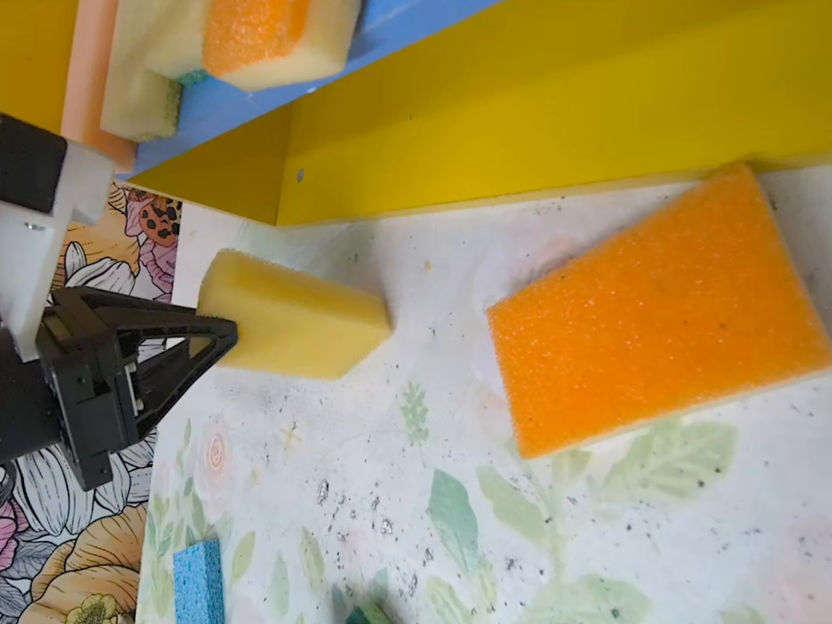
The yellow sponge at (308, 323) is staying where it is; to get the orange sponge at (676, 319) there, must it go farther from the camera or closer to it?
farther
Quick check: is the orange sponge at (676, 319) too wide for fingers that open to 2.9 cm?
yes
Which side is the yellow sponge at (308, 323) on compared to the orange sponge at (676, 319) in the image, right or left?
left
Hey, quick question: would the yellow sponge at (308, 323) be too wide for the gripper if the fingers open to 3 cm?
yes
